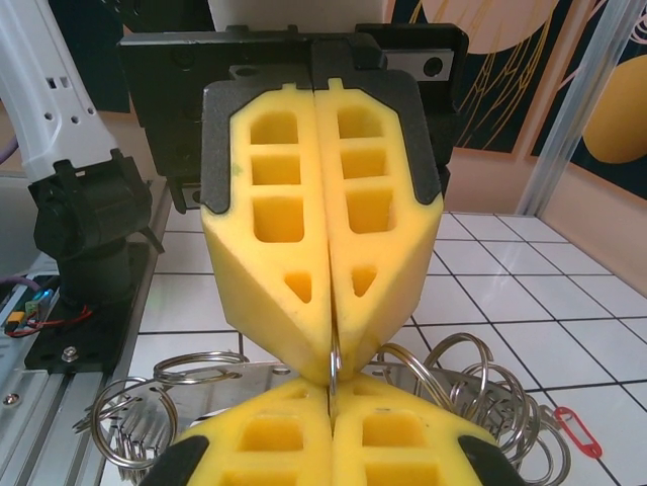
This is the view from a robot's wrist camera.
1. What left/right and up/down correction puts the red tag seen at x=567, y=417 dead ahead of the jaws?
The horizontal and vertical correction to target the red tag seen at x=567, y=417 is 230 mm right and 241 mm down.
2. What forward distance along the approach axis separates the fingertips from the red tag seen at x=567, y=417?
Ignoring sideways offset, the red tag seen at x=567, y=417 is ahead of the fingertips along the gripper's axis by 198 mm.
